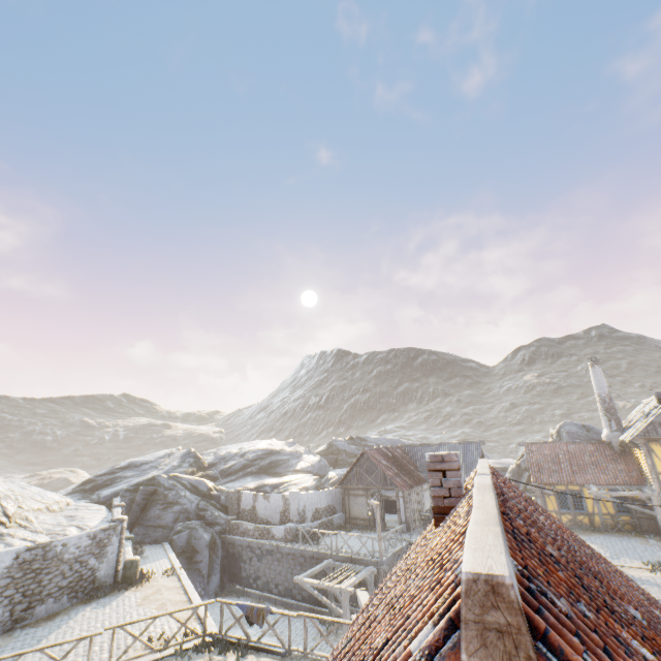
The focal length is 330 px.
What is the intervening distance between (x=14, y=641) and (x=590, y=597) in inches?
778

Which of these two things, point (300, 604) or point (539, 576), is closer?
point (539, 576)

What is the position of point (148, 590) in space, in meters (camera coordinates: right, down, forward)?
(-9.15, 13.04, 16.59)

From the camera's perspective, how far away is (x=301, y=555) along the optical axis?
72.8 feet

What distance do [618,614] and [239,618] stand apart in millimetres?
13581

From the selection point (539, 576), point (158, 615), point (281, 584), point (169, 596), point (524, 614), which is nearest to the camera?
point (524, 614)

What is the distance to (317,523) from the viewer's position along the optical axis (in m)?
25.2

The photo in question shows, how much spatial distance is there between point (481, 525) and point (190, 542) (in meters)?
29.1

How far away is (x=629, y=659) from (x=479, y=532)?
89 centimetres

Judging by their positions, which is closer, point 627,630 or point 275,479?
point 627,630

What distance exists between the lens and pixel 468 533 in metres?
1.95

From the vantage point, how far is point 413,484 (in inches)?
1034

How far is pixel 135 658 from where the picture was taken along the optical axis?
10867mm

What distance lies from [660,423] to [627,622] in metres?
25.1

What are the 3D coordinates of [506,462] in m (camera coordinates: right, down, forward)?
(23.54, 17.61, 44.19)

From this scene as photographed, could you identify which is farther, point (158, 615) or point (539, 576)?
point (158, 615)

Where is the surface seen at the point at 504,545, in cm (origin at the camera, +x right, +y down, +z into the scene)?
(91, 112, 172)

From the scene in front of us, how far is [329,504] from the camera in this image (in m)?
27.1

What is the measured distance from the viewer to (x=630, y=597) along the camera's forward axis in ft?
13.0

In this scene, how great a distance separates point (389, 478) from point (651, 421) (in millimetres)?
16916

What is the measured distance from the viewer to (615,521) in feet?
73.9

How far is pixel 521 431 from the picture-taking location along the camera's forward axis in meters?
75.6

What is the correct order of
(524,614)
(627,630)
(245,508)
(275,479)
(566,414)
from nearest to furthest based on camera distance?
(524,614) → (627,630) → (245,508) → (275,479) → (566,414)
